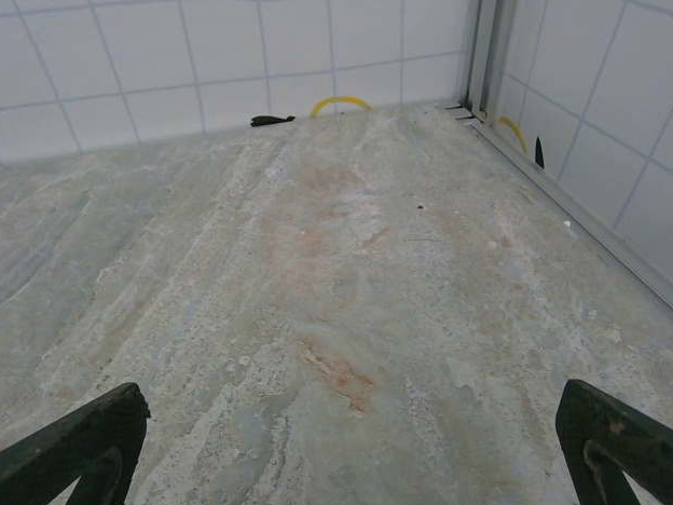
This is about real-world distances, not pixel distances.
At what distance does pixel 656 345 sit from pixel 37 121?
0.544 metres

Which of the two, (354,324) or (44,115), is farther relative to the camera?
(44,115)

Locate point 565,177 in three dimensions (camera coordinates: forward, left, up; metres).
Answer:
(0.399, -0.220, 0.072)

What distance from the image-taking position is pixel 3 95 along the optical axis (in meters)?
0.405

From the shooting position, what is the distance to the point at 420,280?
258mm

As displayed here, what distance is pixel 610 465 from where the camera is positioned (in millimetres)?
80

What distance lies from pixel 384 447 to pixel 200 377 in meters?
0.098

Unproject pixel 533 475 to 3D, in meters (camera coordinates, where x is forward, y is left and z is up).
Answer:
(0.171, -0.081, -0.092)

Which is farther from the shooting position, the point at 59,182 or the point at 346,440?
the point at 59,182

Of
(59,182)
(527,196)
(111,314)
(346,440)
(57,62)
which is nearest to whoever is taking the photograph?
(346,440)

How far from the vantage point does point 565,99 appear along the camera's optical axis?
1.250 ft

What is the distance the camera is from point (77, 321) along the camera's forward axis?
0.814 feet

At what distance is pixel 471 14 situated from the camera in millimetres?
441

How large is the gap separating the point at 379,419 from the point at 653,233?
0.882 feet

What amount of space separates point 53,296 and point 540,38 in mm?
459

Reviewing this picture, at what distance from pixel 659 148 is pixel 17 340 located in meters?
0.437

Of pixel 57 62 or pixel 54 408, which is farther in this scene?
pixel 57 62

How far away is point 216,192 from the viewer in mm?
344

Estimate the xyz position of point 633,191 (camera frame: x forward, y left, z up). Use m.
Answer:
(0.326, -0.235, 0.048)

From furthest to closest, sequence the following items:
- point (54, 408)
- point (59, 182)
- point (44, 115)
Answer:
point (44, 115)
point (59, 182)
point (54, 408)

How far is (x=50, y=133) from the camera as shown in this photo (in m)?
0.435

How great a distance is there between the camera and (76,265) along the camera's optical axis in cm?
28.5

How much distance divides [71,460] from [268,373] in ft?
0.476
